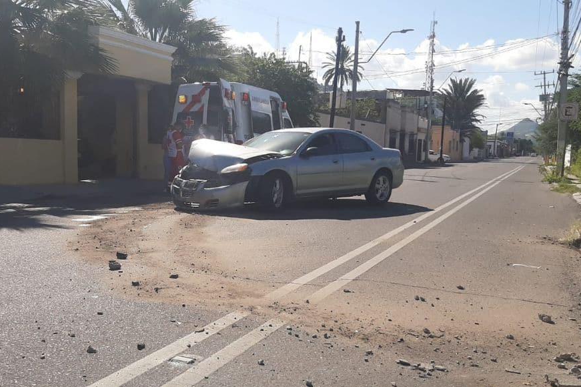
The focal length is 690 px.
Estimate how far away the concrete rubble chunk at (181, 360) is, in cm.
438.3
